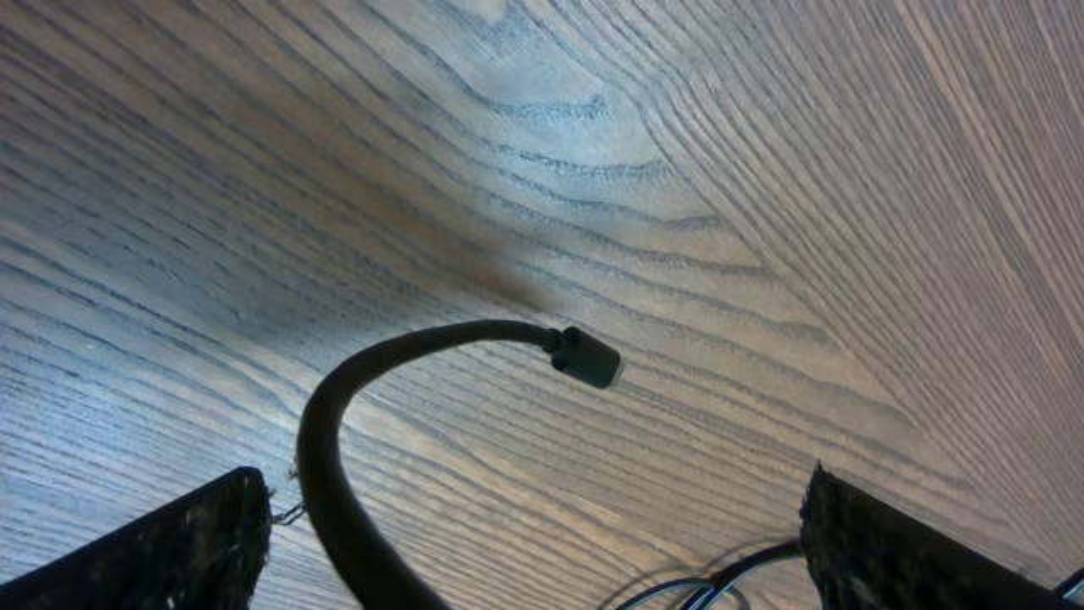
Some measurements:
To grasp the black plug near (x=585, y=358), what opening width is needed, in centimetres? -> 1.7 cm.
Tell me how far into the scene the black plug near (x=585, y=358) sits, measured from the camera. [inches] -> 7.9 in.
